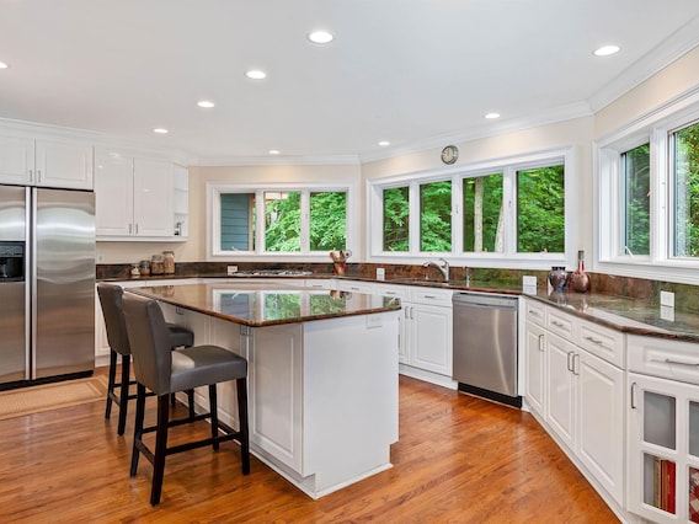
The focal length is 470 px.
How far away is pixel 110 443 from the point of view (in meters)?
2.93

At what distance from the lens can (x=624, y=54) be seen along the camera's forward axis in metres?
2.80

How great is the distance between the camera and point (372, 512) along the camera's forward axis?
7.12ft

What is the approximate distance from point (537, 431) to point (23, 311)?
433 centimetres

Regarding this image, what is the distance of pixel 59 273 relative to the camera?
14.3ft

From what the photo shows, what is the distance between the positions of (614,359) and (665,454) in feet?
1.36

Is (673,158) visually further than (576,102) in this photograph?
No

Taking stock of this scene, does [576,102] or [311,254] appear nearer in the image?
[576,102]

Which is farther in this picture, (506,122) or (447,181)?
(447,181)

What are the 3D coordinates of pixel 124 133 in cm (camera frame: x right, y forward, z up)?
(-225, 472, 129)

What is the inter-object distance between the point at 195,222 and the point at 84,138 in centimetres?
161

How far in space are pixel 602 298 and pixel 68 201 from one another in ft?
15.0

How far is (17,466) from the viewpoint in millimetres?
2633

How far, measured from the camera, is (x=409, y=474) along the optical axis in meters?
2.54

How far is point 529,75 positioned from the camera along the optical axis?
3.14m

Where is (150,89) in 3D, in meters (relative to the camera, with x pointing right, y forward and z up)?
(-1.44, 3.42, 1.26)

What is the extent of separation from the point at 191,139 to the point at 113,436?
10.2 ft

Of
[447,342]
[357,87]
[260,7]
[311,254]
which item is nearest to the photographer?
[260,7]

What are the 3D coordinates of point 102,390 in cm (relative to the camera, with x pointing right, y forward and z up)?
(-212, 405, -110)

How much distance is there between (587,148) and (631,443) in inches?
96.4

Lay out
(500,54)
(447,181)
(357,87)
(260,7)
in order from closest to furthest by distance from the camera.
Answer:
(260,7), (500,54), (357,87), (447,181)

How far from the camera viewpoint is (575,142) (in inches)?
149

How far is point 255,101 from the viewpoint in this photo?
3.72m
